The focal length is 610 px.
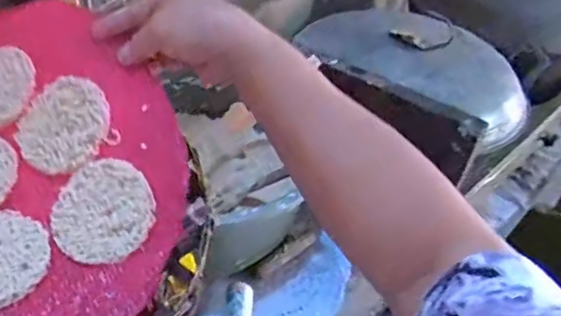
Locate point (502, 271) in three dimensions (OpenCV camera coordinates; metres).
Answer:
(0.118, 0.062, 0.341)

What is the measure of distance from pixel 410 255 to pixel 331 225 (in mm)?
58

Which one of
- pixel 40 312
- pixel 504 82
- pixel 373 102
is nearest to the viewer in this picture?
pixel 40 312

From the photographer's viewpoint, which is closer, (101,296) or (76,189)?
(101,296)

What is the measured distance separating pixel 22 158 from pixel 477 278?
13.42 inches

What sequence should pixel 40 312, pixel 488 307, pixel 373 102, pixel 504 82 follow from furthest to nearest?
pixel 504 82
pixel 373 102
pixel 40 312
pixel 488 307

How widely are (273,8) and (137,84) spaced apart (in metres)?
1.17

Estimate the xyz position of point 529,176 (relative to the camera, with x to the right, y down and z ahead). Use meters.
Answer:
(0.591, 0.051, 1.552)

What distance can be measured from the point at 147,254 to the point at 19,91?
0.20 m

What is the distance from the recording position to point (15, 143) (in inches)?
18.45

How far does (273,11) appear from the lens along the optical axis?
1.58 meters

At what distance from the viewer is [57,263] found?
0.41 metres

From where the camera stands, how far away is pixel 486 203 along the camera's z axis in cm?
145.9

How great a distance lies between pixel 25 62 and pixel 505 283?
0.40m

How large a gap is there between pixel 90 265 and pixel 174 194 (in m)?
0.08

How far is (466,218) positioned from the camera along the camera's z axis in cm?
38.7

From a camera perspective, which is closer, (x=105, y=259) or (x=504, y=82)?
(x=105, y=259)

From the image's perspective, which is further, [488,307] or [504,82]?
[504,82]

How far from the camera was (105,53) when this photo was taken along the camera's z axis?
0.48m

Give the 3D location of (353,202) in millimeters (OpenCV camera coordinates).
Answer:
(47, 31, 417)

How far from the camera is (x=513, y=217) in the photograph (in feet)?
4.73

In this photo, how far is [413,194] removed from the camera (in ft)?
1.31

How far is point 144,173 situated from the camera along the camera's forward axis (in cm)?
43.0
